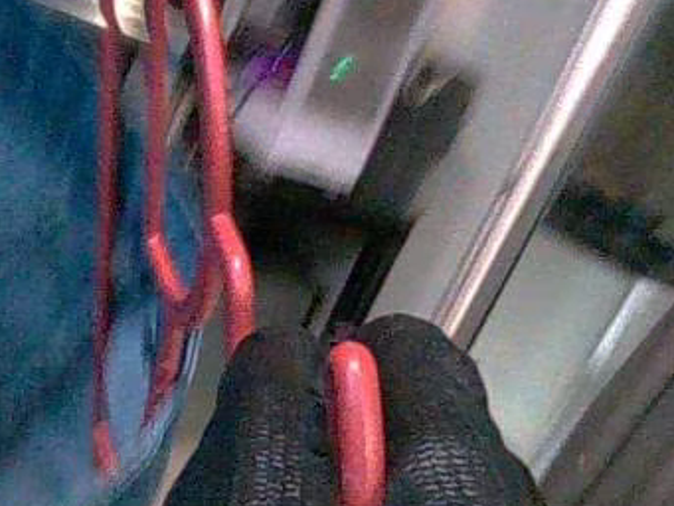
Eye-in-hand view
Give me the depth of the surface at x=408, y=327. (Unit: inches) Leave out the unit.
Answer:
3.5
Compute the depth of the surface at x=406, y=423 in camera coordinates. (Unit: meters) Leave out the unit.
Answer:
0.073
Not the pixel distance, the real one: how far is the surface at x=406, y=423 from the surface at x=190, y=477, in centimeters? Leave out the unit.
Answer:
2.0
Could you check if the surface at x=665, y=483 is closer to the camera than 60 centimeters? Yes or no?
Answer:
no
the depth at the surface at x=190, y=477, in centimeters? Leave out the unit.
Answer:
6.8
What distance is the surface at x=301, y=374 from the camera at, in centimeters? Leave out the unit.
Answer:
7.9
